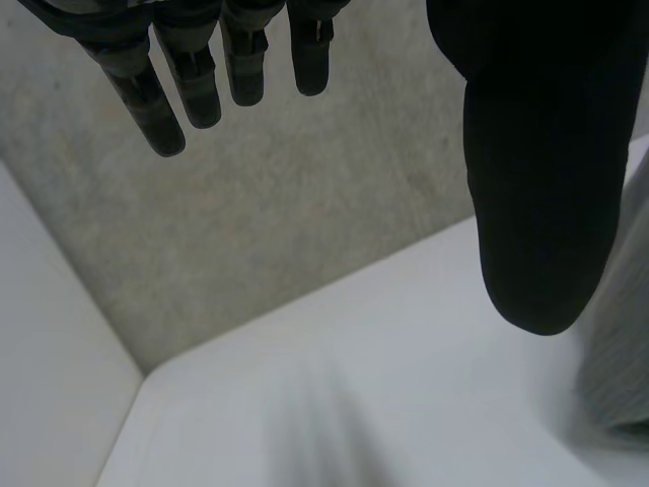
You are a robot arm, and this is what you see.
The distance between the lens and point (287,102) is 0.645 m.
The distance from point (406,330) to point (11,374) is 0.461 m.
Relative to point (11,374), point (73,127) is further back by 0.165 m.
Of point (212,433) and point (133,321), the camera is farther from point (133,321).
The distance from the camera to point (157,210) is 0.648 m.
In camera coordinates, point (406,330) has a depth of 0.527 m.
